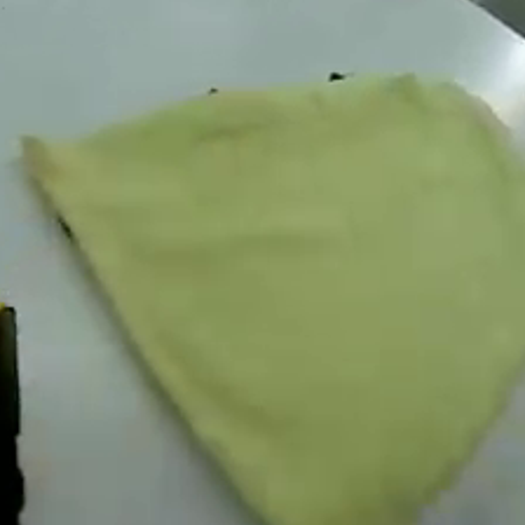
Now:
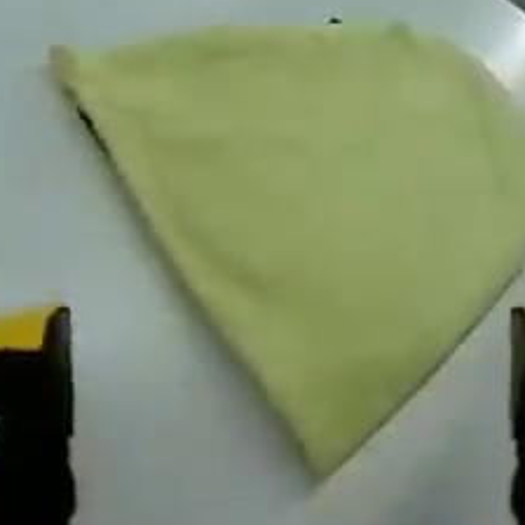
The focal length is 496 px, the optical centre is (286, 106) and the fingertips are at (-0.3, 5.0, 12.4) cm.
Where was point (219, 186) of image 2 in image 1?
[210, 298]
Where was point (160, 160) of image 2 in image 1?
[145, 271]
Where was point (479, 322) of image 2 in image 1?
[496, 415]
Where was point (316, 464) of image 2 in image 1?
out of view
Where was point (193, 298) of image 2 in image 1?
[190, 435]
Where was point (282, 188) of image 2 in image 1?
[282, 295]
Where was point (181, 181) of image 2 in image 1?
[168, 295]
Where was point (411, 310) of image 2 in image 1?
[424, 418]
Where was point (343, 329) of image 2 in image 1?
[352, 452]
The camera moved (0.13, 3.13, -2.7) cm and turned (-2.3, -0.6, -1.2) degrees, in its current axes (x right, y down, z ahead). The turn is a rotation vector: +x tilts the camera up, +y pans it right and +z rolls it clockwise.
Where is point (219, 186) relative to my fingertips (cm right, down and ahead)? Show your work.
Same point in image 1: (210, 298)
Lens distortion: too large to triangulate
Estimated depth ≈ 20.3 cm
Right of the camera = (x - centre x) × depth / focal length = (219 - 286) × 20.3 / 496 = -2.7 cm
Down from the camera = (y - centre y) × depth / focal length = (186 - 106) × 20.3 / 496 = 3.3 cm
Offset = (right, down, depth) - fingertips = (-2.7, 3.3, 20.3) - (-0.3, 5.0, 12.4) = (-2.4, -1.7, 7.9) cm
Between the fingers? no
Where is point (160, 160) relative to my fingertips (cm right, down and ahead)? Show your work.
Same point in image 1: (145, 271)
Lens distortion: too large to triangulate
Estimated depth ≈ 19.7 cm
Right of the camera ≈ -5.2 cm
Down from the camera ≈ 2.2 cm
Offset = (right, down, depth) - fingertips = (-5.2, 2.2, 19.7) - (-0.3, 5.0, 12.4) = (-4.9, -2.8, 7.3) cm
Between the fingers? no
